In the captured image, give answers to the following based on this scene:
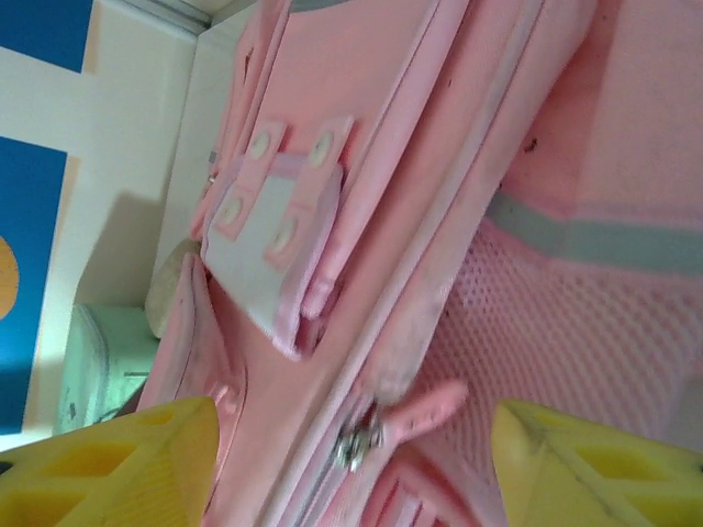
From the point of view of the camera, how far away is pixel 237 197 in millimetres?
196

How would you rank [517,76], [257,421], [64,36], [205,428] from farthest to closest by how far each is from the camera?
[64,36] > [257,421] > [517,76] > [205,428]

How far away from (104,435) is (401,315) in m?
0.08

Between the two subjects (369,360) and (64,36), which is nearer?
(369,360)

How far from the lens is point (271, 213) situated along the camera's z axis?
0.17m

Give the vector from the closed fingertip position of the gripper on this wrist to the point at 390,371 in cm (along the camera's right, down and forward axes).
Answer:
(1.0, -0.3, 2.8)

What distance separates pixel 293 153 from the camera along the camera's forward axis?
0.17m

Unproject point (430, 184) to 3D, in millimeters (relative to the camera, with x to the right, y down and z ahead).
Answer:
(23, -22, 123)

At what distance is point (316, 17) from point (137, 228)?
0.57m

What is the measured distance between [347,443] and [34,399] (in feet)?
2.29

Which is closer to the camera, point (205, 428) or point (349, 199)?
point (205, 428)

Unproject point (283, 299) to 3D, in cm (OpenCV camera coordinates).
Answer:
(-2.0, 1.2, 13.6)

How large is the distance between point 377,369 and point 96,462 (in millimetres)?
74

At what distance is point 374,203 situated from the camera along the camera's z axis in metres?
0.13

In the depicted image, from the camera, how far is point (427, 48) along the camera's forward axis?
12.7cm

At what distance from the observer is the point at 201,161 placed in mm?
548

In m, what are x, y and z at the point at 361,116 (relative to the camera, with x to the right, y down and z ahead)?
(0.005, -0.048, 0.141)

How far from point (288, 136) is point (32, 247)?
576 millimetres

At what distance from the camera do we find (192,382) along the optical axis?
166 mm

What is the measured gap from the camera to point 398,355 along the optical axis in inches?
4.79

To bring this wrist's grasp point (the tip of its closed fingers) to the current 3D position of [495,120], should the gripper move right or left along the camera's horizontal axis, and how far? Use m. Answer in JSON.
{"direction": "right", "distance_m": 0.039}

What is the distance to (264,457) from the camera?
0.465 ft

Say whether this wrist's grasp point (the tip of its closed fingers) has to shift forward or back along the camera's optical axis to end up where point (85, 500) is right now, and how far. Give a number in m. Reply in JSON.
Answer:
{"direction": "back", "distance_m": 0.038}

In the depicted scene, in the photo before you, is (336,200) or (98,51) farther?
(98,51)

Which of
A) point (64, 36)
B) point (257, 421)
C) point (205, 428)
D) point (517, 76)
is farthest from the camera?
point (64, 36)

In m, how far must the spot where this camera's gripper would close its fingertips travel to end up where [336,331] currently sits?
0.04

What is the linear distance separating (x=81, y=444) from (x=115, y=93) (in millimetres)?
669
